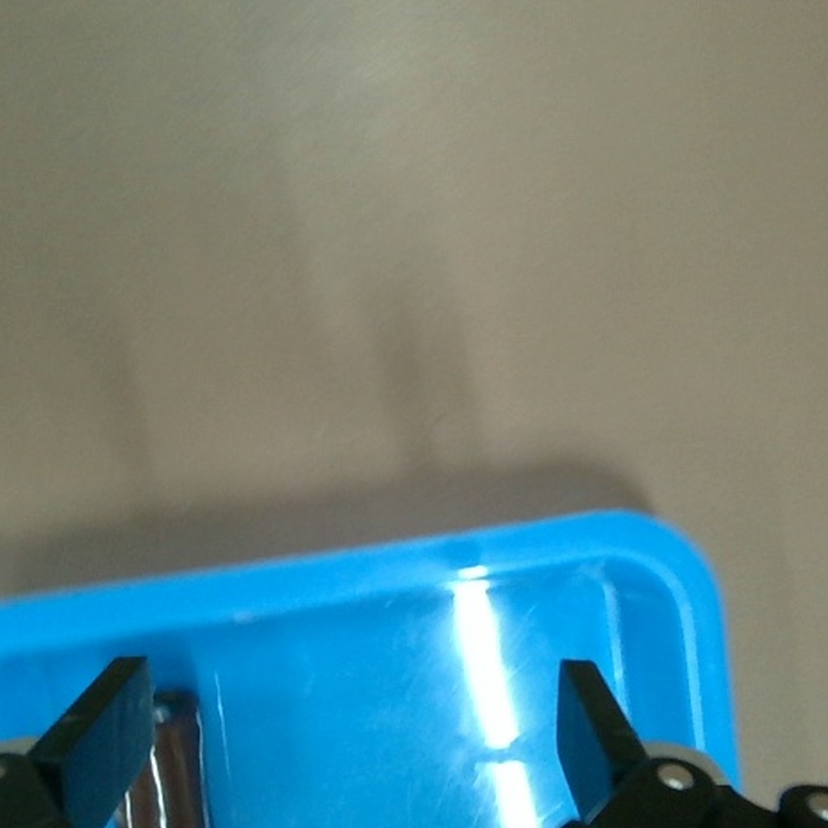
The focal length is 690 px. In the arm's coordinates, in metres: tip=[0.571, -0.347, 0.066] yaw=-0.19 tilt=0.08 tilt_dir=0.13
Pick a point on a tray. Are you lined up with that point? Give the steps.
Tray: pixel (357, 643)
Going straight down, the gripper lands at: (351, 607)
Gap right in the image ~ 0.001 m
Gap up in the image ~ -0.013 m
Image right, in the arm's axes = (cos(yaw), sin(yaw)) = (cos(-0.19), sin(-0.19)) = (0.982, -0.189)
Image up, in the arm's axes = (-sin(yaw), cos(yaw)) = (0.189, 0.982)
Move = gap right * image right + gap up * image up = 0.001 * (0.982, -0.189) + (-0.013) * (0.189, 0.982) = (-0.001, -0.013) m
Goal = tip + move = (0.571, -0.347) + (-0.001, -0.013) = (0.570, -0.360) m
Length of the move = sqrt((-0.001)**2 + (-0.013)**2) = 0.013 m
Lined up (within 0.02 m)? 0.013 < 0.02, so yes
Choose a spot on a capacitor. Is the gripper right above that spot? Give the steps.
Capacitor: pixel (170, 787)
Going straight down, the gripper lands at: (351, 607)
Gap right in the image ~ -0.057 m
Gap up in the image ~ -0.048 m
Image right, in the arm's axes = (cos(yaw), sin(yaw)) = (cos(-0.19), sin(-0.19)) = (0.982, -0.189)
Image up, in the arm's axes = (-sin(yaw), cos(yaw)) = (0.189, 0.982)
Move = gap right * image right + gap up * image up = -0.057 * (0.982, -0.189) + (-0.048) * (0.189, 0.982) = (-0.065, -0.036) m
Goal = tip + move = (0.571, -0.347) + (-0.065, -0.036) = (0.506, -0.383) m
Length of the move = sqrt((-0.065)**2 + (-0.036)**2) = 0.074 m
Lined up (within 0.02 m)? 0.074 >= 0.02, so no
